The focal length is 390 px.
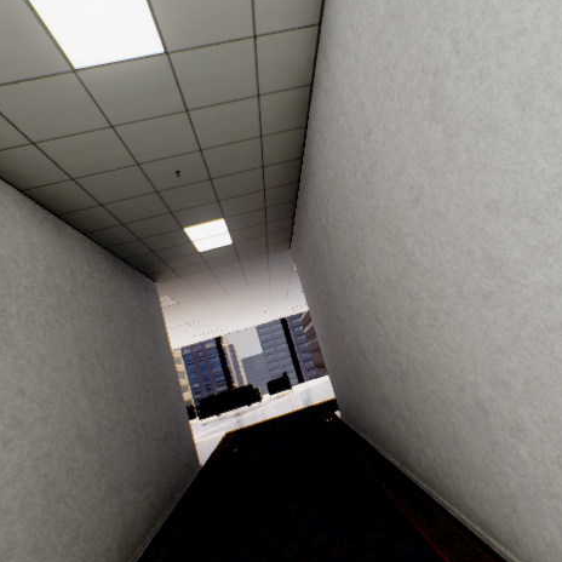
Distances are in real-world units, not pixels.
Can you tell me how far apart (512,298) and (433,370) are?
0.90m

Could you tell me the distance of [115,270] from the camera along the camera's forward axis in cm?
476

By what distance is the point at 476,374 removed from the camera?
157 centimetres

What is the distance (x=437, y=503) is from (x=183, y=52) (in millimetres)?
3189

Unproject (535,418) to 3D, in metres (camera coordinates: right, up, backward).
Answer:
(0.87, -0.47, -1.25)

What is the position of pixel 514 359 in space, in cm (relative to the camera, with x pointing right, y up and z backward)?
(81, -27, -129)

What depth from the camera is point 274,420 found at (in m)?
8.32

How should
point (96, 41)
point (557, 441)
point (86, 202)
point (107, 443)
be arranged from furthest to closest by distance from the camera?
point (86, 202), point (107, 443), point (96, 41), point (557, 441)

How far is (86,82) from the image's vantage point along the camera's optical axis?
7.58 ft

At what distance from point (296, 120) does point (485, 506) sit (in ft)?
9.51

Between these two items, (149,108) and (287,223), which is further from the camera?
(287,223)

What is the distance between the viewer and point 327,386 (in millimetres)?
11979

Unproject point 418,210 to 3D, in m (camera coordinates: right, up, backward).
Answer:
(0.62, 0.31, -1.71)

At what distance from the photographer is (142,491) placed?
143 inches

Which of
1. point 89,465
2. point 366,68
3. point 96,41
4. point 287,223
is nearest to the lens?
point 366,68

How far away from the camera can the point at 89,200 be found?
3.52 meters

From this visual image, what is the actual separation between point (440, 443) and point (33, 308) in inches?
112

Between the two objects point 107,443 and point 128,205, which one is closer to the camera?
point 107,443

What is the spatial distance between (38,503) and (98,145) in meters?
2.29

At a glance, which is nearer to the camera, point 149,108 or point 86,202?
point 149,108

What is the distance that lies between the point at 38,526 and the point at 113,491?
968 millimetres

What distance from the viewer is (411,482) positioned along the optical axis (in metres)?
2.92

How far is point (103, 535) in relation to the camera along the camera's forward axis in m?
2.80
